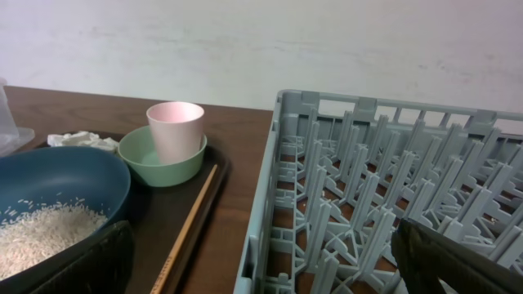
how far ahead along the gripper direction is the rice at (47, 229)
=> 14.2 centimetres
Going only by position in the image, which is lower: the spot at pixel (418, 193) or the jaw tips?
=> The jaw tips
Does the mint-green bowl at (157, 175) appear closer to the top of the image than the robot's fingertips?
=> Yep
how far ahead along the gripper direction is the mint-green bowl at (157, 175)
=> 21.6 centimetres
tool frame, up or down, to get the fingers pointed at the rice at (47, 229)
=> Down
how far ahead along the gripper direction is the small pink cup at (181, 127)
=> 24.3 centimetres
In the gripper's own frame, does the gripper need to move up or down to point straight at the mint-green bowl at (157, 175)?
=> Down
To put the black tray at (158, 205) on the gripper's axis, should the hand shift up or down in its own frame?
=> Down
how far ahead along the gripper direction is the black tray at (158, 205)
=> 19.7 centimetres
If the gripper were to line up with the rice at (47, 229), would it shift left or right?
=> Left
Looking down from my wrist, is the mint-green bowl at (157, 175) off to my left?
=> Yep
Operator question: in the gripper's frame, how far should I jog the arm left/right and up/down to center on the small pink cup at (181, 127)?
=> Left 10.1 centimetres, down 4.7 centimetres
